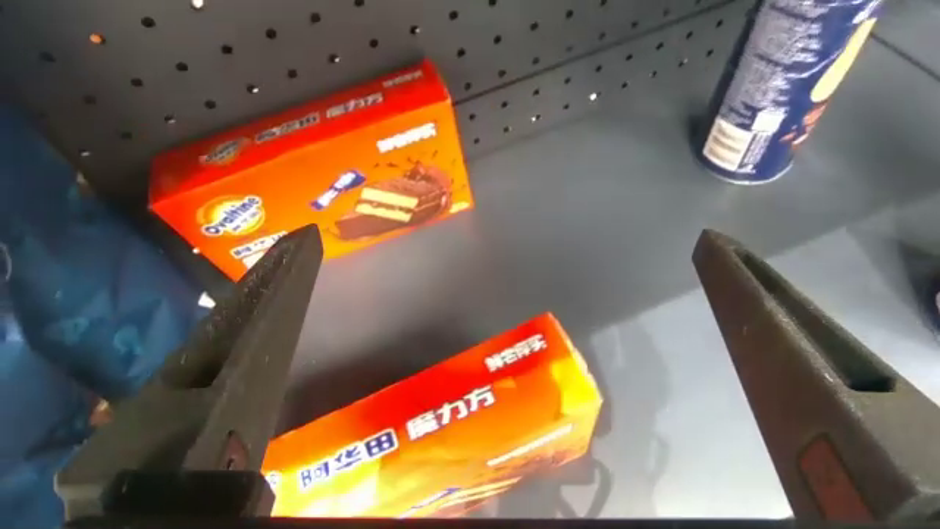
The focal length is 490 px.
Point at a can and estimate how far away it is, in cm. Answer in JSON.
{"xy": [804, 37], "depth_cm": 23.7}
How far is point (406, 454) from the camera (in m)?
0.166
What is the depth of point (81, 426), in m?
0.209
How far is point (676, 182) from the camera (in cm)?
33.8
